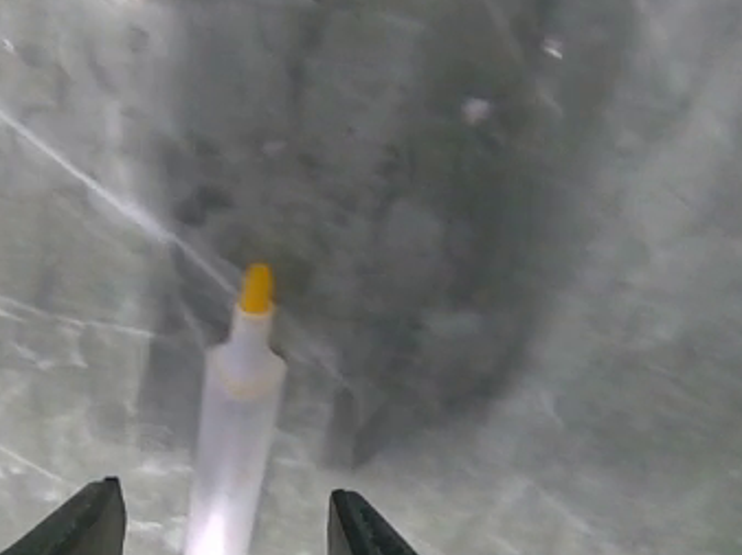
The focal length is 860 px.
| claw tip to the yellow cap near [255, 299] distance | 4.1 cm |
